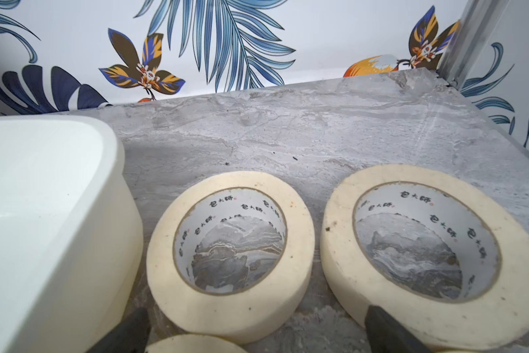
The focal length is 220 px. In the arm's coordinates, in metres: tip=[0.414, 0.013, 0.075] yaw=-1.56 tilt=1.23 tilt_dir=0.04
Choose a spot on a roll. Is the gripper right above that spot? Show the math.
Roll: pixel (239, 316)
Where the gripper would land: (271, 352)
Error right in the image ~ -0.015 m
Error up in the image ~ 0.009 m
Image right, in the arm's axes = (cos(yaw), sin(yaw)) = (cos(-1.56), sin(-1.56)) = (0.011, -1.000)
Image up, in the arm's axes = (-sin(yaw), cos(yaw)) = (1.000, 0.011)
Move = error right * image right + error up * image up = -0.015 * (0.011, -1.000) + 0.009 * (1.000, 0.011) = (0.009, 0.015) m
Target = tip + move = (0.414, 0.013) + (0.009, 0.015) = (0.423, 0.028) m
Length of the move = sqrt(0.009**2 + 0.015**2) = 0.017 m
Lined up (within 0.02 m)? 0.017 < 0.02, so yes
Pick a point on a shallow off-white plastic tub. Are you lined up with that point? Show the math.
Shallow off-white plastic tub: pixel (30, 219)
Where the gripper would land: (271, 352)
Error right in the image ~ -0.249 m
Error up in the image ~ 0.111 m
Image right, in the arm's axes = (cos(yaw), sin(yaw)) = (cos(-1.56), sin(-1.56)) = (0.011, -1.000)
Image up, in the arm's axes = (-sin(yaw), cos(yaw)) = (1.000, 0.011)
Move = error right * image right + error up * image up = -0.249 * (0.011, -1.000) + 0.111 * (1.000, 0.011) = (0.108, 0.250) m
Target = tip + move = (0.414, 0.013) + (0.108, 0.250) = (0.522, 0.263) m
Length of the move = sqrt(0.108**2 + 0.250**2) = 0.272 m
Lined up (within 0.02 m)? 0.272 >= 0.02, so no
